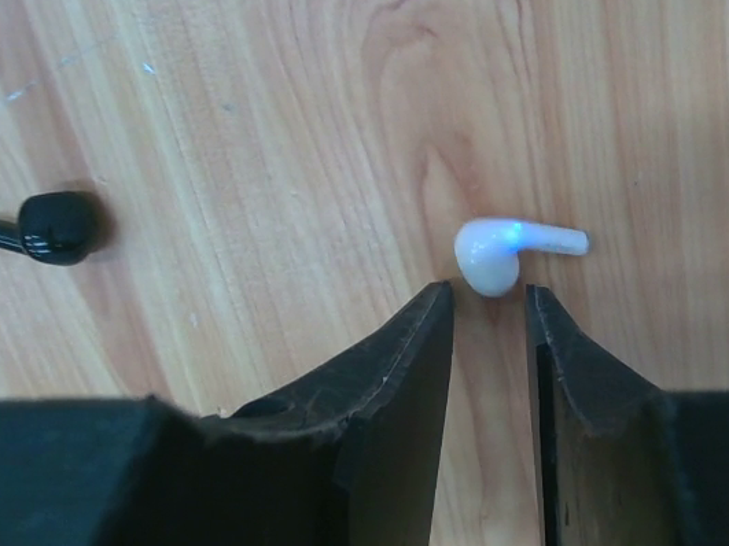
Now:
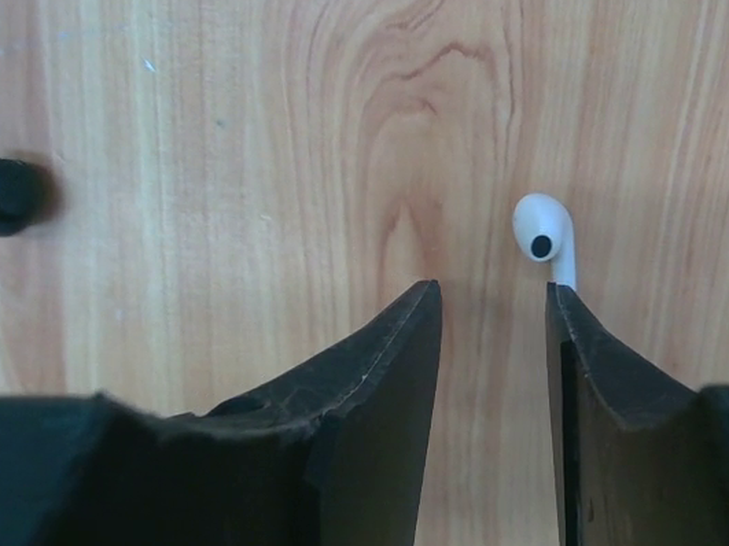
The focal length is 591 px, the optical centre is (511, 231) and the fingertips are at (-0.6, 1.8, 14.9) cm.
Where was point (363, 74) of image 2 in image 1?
[349, 16]
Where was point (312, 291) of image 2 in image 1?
[362, 259]
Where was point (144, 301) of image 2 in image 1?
[212, 301]
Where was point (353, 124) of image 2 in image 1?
[355, 72]
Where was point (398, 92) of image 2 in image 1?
[391, 25]
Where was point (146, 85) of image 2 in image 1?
[151, 89]
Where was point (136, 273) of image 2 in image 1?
[197, 276]
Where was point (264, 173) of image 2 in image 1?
[282, 148]
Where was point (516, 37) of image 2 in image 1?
out of view
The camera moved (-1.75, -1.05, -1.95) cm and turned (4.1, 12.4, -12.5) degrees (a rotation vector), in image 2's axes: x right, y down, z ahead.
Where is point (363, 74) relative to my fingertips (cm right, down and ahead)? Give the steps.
Same point in image 1: (349, 16)
Lens distortion: small
With the camera's turn undone = (349, 16) rotated by (-4.1, -12.4, 12.5) degrees = (259, 2)
Shift in x = 259 - 363 = -104 px
Pixels from centre = 259 - 511 = -252 px
Depth = (focal length * move right - pixels from centre * move ahead) / shift = (591 * (-1.75) - (-252) * (-1.95)) / (-104) = (-1034.25 - 491.4) / (-104) = -1525.65 / (-104) = 14.7 cm
Right of the camera = (x - centre x) * depth / focal length = (363 - 511) * 14.7 / 591 = -3.7 cm
Down from the camera = (y - centre y) * depth / focal length = (74 - 231) * 14.7 / 591 = -3.9 cm
From the fingertips = (right, down, depth) - fingertips = (-3.7, -3.9, 14.7) - (-0.6, 1.8, 14.9) = (-3.1, -5.7, -0.2) cm
Would the fingertips close on that exact spot? no
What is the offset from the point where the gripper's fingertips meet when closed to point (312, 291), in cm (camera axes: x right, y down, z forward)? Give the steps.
Same point in image 1: (362, 259)
Lens distortion: small
With the camera's turn undone = (362, 259) rotated by (-4.1, -12.4, 12.5) degrees = (208, 255)
Shift in x = 208 - 312 = -104 px
Pixels from centre = 208 - 511 = -303 px
Depth = (focal length * move right - pixels from centre * move ahead) / shift = (591 * (-1.75) - (-303) * (-1.95)) / (-104) = (-1034.25 - 590.85) / (-104) = -1625.1 / (-104) = 15.6 cm
Right of the camera = (x - centre x) * depth / focal length = (312 - 511) * 15.6 / 591 = -5.3 cm
Down from the camera = (y - centre y) * depth / focal length = (291 - 231) * 15.6 / 591 = 1.6 cm
From the fingertips = (right, down, depth) - fingertips = (-5.3, 1.6, 15.6) - (-0.6, 1.8, 14.9) = (-4.7, -0.2, 0.7) cm
Would the fingertips close on that exact spot? maybe
